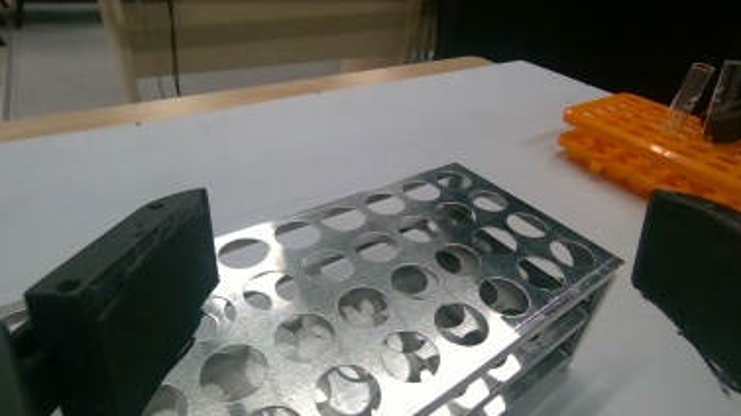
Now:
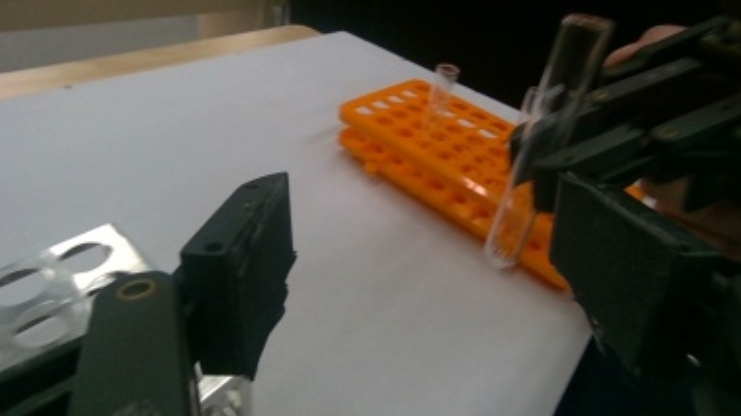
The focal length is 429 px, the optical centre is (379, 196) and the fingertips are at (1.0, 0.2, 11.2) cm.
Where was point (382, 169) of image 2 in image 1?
[607, 168]
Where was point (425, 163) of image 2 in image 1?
[666, 159]
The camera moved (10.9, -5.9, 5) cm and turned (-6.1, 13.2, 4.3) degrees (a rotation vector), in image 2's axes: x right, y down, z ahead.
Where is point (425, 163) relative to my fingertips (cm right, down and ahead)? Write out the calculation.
In image 1: (666, 159)
Lens distortion: small
With the camera's turn undone = (666, 159) rotated by (6.1, -13.2, -4.3) degrees = (539, 103)
Shift in x = 539 - 425 = 114 px
Pixels from centre = 539 - 379 = 160 px
Depth = (focal length * move right - pixels from centre * move ahead) / shift = (429 * 10.9 - 160 * 5) / 114 = (4676.1 - 800) / 114 = 3876.1 / 114 = 34.0 cm
Right of the camera = (x - centre x) * depth / focal length = (425 - 379) * 34.0 / 429 = 3.6 cm
Down from the camera = (y - centre y) * depth / focal length = (163 - 196) * 34.0 / 429 = -2.6 cm
Offset = (right, down, depth) - fingertips = (3.6, -2.6, 34.0) - (1.0, 0.2, 11.2) = (2.6, -2.8, 22.8) cm
Is that point where the fingertips would close? no
